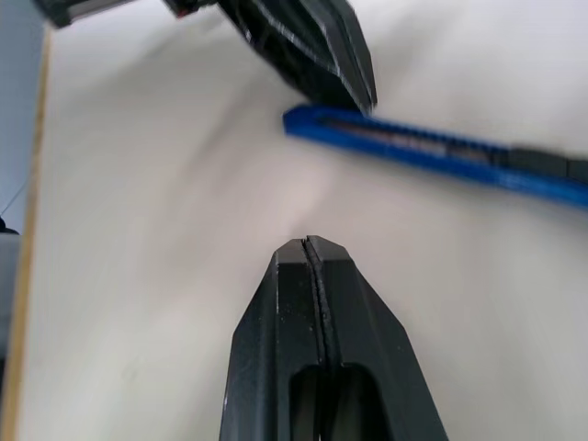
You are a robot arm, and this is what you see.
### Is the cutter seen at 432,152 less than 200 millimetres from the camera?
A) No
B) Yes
B

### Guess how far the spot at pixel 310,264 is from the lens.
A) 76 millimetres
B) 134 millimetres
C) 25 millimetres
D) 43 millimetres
A

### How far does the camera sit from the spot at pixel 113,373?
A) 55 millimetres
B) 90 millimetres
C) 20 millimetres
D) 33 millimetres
B

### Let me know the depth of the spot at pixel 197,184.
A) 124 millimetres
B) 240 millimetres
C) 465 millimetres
A

